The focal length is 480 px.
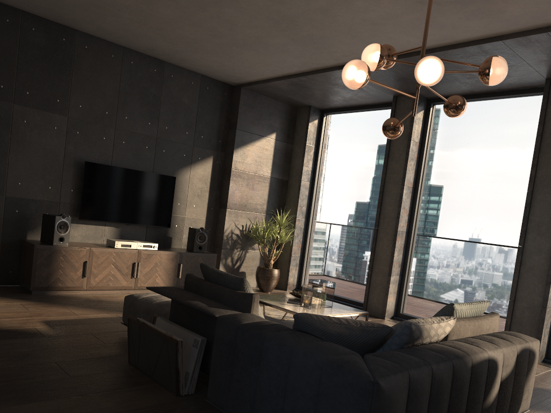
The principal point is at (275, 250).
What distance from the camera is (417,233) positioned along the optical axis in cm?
642

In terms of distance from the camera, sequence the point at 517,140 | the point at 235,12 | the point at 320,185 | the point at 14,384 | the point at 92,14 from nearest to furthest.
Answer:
the point at 14,384 < the point at 235,12 < the point at 92,14 < the point at 517,140 < the point at 320,185

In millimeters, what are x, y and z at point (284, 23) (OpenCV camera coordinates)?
(87, -2211, 4632)

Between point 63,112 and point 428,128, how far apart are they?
4.61 m

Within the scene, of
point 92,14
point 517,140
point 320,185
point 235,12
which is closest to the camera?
point 235,12

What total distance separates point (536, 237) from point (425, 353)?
11.3ft

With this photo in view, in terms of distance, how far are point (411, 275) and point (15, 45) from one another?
5487mm

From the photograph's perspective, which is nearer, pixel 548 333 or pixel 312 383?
pixel 312 383

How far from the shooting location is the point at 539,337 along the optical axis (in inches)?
196

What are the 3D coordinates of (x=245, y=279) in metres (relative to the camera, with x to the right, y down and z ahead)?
(-0.19, 0.19, 3.02)

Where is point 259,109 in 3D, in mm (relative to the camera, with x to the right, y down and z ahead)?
(-252, -2152, 7298)

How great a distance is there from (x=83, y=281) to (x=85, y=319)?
1.17 meters

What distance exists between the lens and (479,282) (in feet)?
19.0

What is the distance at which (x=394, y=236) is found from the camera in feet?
20.8

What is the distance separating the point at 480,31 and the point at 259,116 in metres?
3.71

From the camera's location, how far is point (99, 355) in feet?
11.5

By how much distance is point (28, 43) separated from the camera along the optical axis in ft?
17.2

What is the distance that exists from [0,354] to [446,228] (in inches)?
200

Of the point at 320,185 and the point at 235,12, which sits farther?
the point at 320,185

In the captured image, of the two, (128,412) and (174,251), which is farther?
(174,251)

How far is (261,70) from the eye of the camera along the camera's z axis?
20.4ft

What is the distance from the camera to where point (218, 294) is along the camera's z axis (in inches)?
122

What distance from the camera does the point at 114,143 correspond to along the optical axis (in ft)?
19.9
